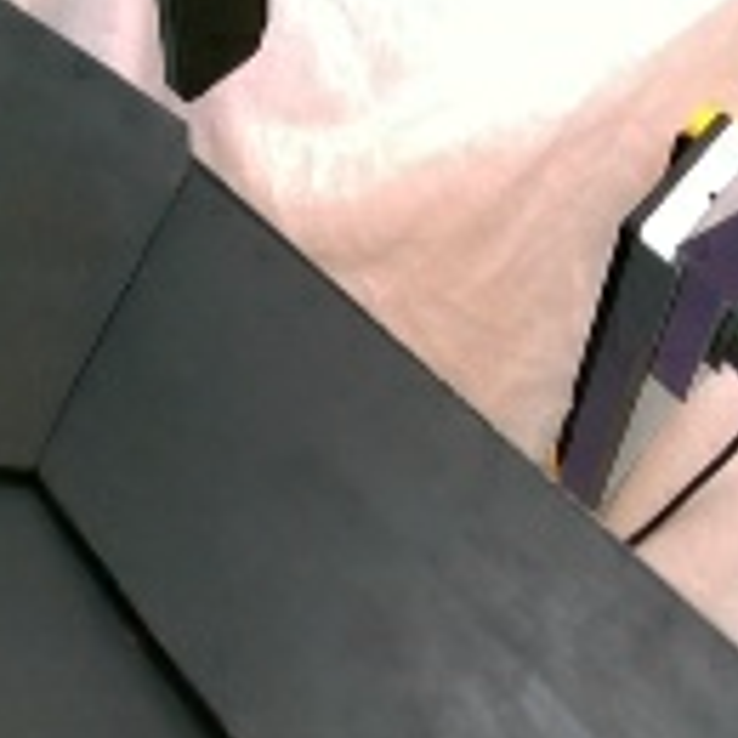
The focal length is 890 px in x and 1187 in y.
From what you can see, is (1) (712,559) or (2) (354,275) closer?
(1) (712,559)

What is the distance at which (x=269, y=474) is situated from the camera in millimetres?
476

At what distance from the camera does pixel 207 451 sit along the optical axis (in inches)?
19.01

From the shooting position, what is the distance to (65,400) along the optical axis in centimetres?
49.9

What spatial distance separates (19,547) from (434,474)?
0.21m

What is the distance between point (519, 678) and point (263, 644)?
0.12 m

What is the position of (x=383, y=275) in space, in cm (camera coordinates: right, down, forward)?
(0.9, -4.8, 62.1)

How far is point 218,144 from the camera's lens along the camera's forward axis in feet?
2.31

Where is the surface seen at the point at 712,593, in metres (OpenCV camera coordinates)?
(0.202, 0.099, 0.529)

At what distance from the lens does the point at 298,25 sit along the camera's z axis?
691mm

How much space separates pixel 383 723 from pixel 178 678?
0.322ft

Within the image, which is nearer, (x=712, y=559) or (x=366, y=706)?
(x=366, y=706)

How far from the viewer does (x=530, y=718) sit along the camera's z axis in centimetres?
40.6

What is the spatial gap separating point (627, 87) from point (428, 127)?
0.441 ft

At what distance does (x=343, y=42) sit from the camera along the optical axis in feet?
2.20

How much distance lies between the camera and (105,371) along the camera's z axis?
20.17 inches

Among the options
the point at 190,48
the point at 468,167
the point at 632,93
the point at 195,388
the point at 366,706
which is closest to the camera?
the point at 190,48

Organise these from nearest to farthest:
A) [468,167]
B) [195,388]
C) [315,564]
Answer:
1. [315,564]
2. [195,388]
3. [468,167]

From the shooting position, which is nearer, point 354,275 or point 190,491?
point 190,491

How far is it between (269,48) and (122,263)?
0.707 feet

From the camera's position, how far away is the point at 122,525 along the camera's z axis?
454 mm

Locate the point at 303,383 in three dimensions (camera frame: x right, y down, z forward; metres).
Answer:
(-0.038, 0.006, 0.513)

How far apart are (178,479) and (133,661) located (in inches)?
3.30
